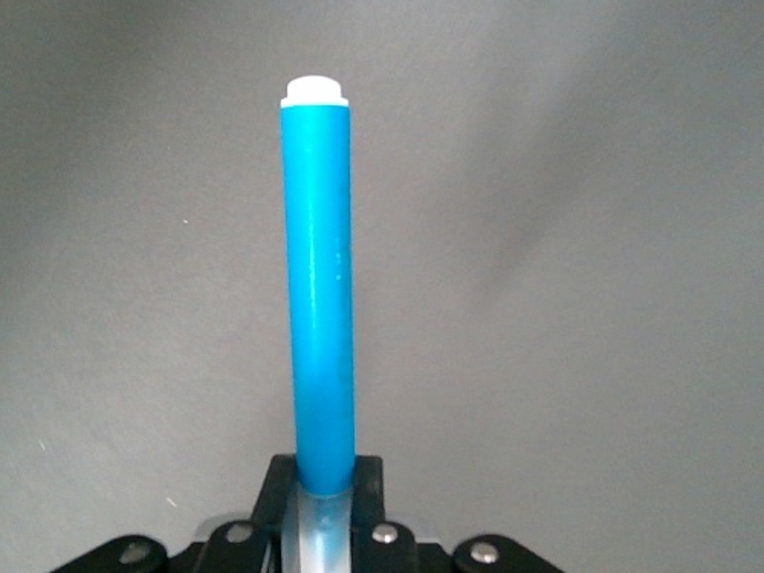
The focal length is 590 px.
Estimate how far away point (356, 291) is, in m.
0.330
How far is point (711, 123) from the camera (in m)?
0.312
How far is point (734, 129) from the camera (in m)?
0.313
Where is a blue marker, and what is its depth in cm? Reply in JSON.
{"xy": [315, 121], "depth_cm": 12.5}
